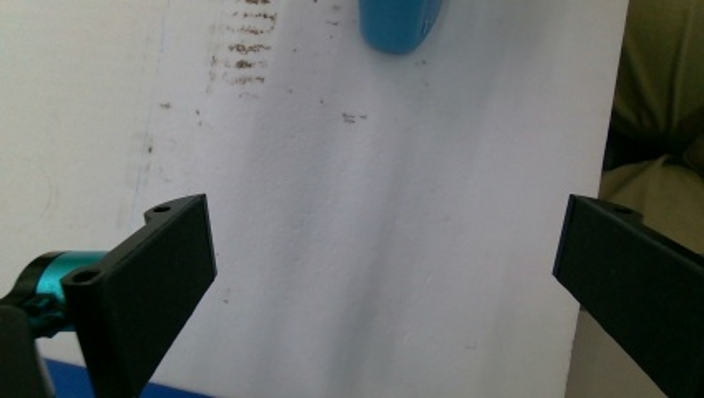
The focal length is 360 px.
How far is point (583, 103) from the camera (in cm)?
22.7
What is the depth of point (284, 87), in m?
0.240
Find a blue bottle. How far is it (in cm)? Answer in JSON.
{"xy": [397, 20], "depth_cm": 19.7}
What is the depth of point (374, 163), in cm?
23.4
